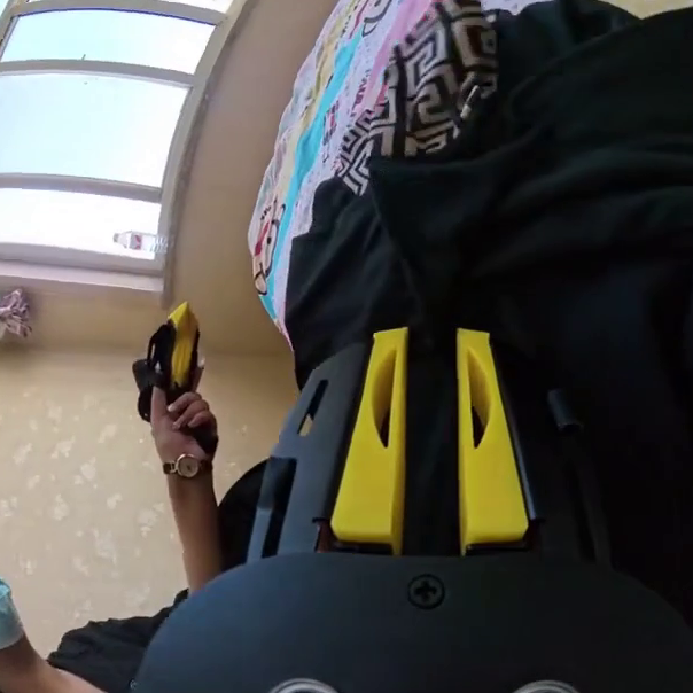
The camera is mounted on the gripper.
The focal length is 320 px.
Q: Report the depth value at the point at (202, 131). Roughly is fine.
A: Maybe 1.00 m.
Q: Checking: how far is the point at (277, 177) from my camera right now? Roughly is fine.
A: It's roughly 0.69 m from the lens.
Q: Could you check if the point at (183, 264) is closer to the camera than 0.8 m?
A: no
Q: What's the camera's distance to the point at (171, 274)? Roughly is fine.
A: That's 1.26 m.
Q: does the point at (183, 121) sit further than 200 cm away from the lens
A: no
